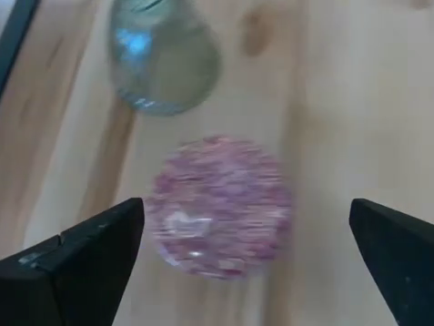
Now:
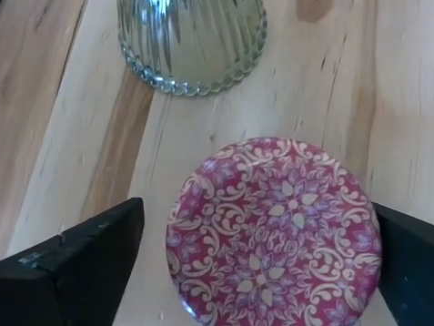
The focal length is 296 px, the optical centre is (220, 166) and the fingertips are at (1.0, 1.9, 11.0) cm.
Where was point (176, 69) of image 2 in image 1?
[154, 94]
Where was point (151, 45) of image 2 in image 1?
[134, 77]
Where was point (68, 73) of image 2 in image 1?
[72, 100]
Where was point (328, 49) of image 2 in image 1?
[267, 76]
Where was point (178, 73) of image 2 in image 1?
[155, 96]
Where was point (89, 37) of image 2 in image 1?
[87, 73]
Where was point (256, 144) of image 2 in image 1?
[210, 140]
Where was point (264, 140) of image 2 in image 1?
[216, 138]
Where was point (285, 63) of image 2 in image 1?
[235, 87]
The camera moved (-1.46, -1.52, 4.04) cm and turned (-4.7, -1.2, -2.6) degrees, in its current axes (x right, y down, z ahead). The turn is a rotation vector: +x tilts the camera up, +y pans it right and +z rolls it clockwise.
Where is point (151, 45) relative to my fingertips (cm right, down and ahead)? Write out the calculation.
In image 1: (134, 77)
Lens distortion: small
Corrected for the turn = (134, 77) rotated by (4.7, 1.2, 2.6) degrees = (143, 47)
Parallax in x = 143 − 151 = -8 px, too small to triangulate
Depth ≈ 11.9 cm
Right of the camera = (x − centre x) × depth ÷ focal length = (151 − 220) × 11.9 ÷ 296 = -2.8 cm
Down from the camera = (y − centre y) × depth ÷ focal length = (45 − 166) × 11.9 ÷ 296 = -4.9 cm
Offset = (right, down, depth) − fingertips = (-2.8, -4.9, 11.9) − (1.0, 1.9, 11.0) = (-3.8, -6.8, 0.9) cm
Is that point where the fingertips would close? no
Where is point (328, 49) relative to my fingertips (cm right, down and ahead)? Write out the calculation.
In image 1: (267, 76)
Lens distortion: small
Corrected for the turn = (267, 76) rotated by (4.7, 1.2, 2.6) degrees = (280, 51)
Parallax in x = 280 − 328 = -48 px
Pixels from centre = 280 − 220 = 60 px
Depth = (focal length × move right − pixels from centre × move ahead) ÷ parallax = (296 × (-1.46) − 60 × 4.04) ÷ (-48) = (-432.16 − 242.4) ÷ (-48) = -674.56 ÷ (-48) = 14.1 cm
Right of the camera = (x − centre x) × depth ÷ focal length = (328 − 220) × 14.1 ÷ 296 = 5.1 cm
Down from the camera = (y − centre y) × depth ÷ focal length = (49 − 166) × 14.1 ÷ 296 = -5.6 cm
Offset = (right, down, depth) − fingertips = (5.1, -5.6, 14.1) − (1.0, 1.9, 11.0) = (4.1, -7.5, 3.1) cm
Is that point where the fingertips would close? no
